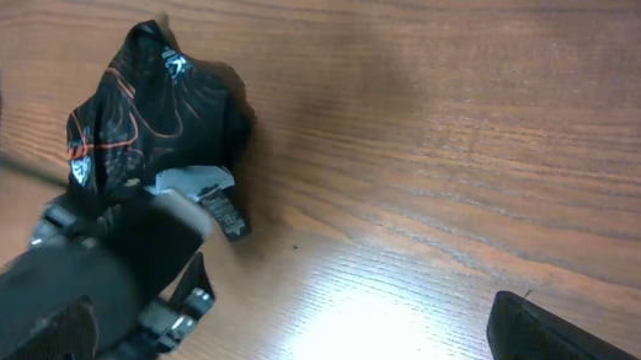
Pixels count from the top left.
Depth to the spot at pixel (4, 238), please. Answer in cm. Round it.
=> about 57 centimeters
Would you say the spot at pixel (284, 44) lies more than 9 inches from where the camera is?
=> yes
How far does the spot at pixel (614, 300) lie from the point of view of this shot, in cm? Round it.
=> about 28 centimeters
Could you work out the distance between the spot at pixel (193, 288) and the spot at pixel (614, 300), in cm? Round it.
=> about 29 centimeters
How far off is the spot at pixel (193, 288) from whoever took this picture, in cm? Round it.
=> about 30 centimeters
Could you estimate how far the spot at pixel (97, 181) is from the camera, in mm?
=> about 426 millimeters
